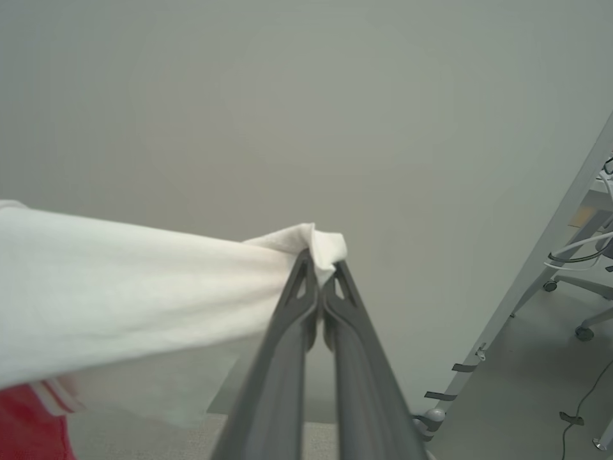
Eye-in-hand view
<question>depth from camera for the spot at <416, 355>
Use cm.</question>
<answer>About 51.6 centimeters from the camera.</answer>
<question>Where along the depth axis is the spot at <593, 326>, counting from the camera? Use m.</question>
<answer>That's 1.627 meters.</answer>
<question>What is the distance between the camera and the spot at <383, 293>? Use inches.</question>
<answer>18.3 inches or so.</answer>
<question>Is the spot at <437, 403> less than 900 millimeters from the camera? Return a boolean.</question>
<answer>True</answer>
